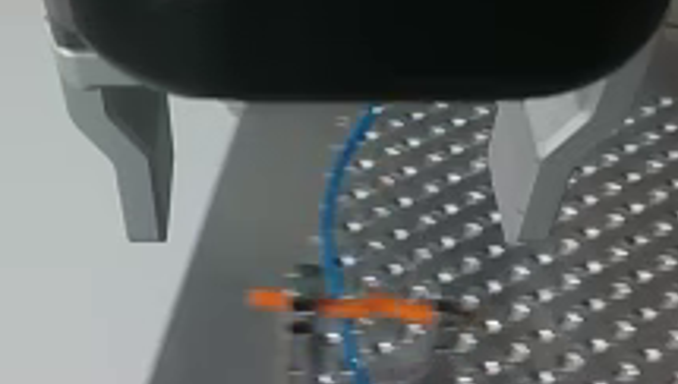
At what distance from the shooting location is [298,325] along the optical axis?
17.7cm

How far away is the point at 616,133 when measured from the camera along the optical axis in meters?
0.470

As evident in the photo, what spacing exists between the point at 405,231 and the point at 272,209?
5.7cm

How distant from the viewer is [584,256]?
1.345 feet

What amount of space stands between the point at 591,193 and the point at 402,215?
0.289 feet

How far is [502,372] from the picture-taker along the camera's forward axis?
0.364 meters

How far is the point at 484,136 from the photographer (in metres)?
0.460

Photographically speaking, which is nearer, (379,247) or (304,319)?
(304,319)

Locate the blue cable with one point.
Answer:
(332,221)

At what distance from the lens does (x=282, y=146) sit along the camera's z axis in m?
0.442

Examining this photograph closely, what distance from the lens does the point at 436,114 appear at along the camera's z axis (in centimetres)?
46.7

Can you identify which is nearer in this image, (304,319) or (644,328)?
(304,319)

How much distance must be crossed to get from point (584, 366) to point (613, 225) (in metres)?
0.084

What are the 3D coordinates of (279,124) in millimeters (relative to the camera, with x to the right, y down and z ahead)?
(-28, -32, 453)

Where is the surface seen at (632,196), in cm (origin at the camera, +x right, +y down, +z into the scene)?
(13.0, 0.2, 43.9)

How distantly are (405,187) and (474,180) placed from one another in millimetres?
32

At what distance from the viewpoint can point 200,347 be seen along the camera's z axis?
0.358 meters
